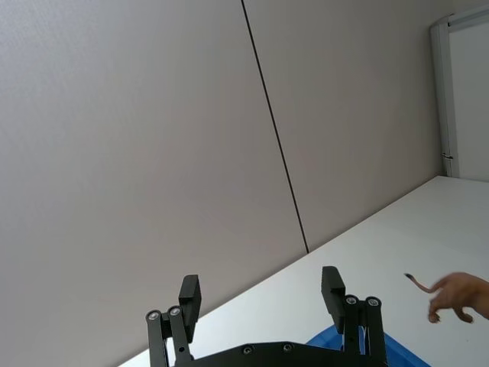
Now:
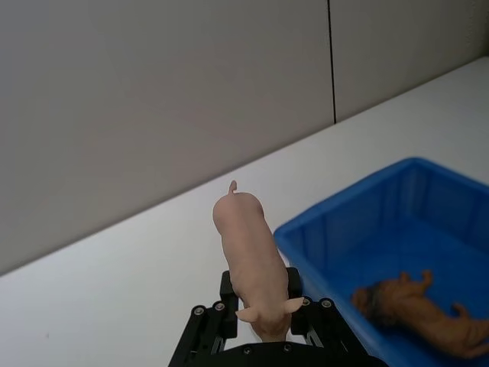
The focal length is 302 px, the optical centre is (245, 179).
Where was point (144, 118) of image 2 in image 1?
[129, 275]
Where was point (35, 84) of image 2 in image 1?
[37, 263]
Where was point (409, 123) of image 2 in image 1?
[372, 253]
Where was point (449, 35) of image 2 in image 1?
[400, 164]
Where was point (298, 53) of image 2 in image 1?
[263, 202]
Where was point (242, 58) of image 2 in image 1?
[213, 214]
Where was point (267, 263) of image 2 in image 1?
out of view
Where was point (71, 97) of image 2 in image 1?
[66, 268]
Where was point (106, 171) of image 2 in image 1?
[93, 327]
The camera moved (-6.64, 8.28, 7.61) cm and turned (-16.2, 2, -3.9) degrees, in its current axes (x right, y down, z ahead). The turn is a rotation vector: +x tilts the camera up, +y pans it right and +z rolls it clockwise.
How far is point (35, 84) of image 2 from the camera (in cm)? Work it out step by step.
Same point in image 1: (37, 263)
Lens distortion: small
With the camera's turn undone = (37, 263) rotated by (16.2, -2, 3.9) degrees = (26, 162)
Shift in y = 162 - 84 = 78 px
Pixels from centre = 162 - 179 = -17 px
Depth = (focal length × move down - pixels from centre × move ahead) / shift = (302 × 8.28 - (-17) × 7.61) / 78 = (2500.56 - (-129.37)) / 78 = 2629.93 / 78 = 33.7 cm
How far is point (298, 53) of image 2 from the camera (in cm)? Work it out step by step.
Same point in image 1: (263, 202)
Lens distortion: small
With the camera's turn undone = (263, 202) rotated by (16.2, -2, 3.9) degrees = (254, 117)
Shift in y = 117 - 53 = 64 px
Pixels from centre = 117 - 179 = -62 px
Depth = (focal length × move down - pixels from centre × move ahead) / shift = (302 × 8.28 - (-62) × 7.61) / 64 = (2500.56 - (-471.82)) / 64 = 2972.38 / 64 = 46.4 cm
